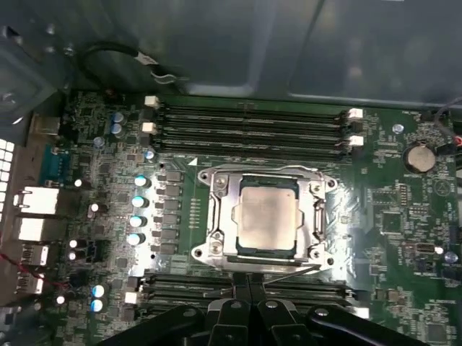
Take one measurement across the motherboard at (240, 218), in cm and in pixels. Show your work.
Actual span: about 28.4 cm
Edge pixels: (68, 218), (457, 218)
Span in the image = 457 - 68 = 389 px
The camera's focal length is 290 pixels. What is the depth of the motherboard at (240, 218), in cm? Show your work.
Distance = focal length * actual span / span in the image = 290 * 28.4 / 389 = 21.2 cm
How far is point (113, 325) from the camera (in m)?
0.194
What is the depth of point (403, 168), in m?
0.214
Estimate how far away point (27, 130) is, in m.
0.186
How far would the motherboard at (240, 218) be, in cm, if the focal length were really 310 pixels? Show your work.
Distance = focal length * actual span / span in the image = 310 * 28.4 / 389 = 22.6 cm
